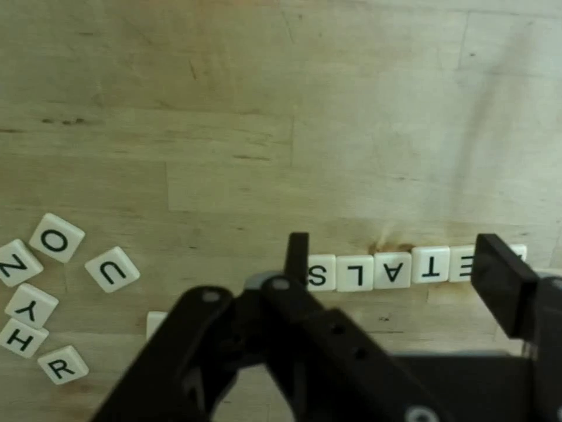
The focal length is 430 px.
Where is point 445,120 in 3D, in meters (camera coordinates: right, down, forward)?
(0.073, -0.040, 0.186)

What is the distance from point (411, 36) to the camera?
0.174m

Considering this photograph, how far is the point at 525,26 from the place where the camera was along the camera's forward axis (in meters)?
0.171

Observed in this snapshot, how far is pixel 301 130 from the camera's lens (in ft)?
0.619

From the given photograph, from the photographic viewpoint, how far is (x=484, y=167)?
19.3 centimetres

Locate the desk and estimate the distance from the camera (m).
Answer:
(227, 129), 0.189 m

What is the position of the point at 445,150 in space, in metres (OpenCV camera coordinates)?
(0.075, -0.027, 0.191)

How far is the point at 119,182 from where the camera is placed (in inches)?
7.81

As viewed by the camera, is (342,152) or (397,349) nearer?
(342,152)

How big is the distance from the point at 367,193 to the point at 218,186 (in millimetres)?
69

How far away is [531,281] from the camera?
122mm

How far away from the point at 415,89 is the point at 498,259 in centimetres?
8.2

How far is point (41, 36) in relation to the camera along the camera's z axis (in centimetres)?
17.7

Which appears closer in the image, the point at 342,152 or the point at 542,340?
the point at 542,340

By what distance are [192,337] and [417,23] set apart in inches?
5.85

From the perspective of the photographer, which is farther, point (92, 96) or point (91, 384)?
point (91, 384)

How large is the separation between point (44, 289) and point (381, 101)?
0.604 ft

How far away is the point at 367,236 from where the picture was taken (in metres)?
0.206
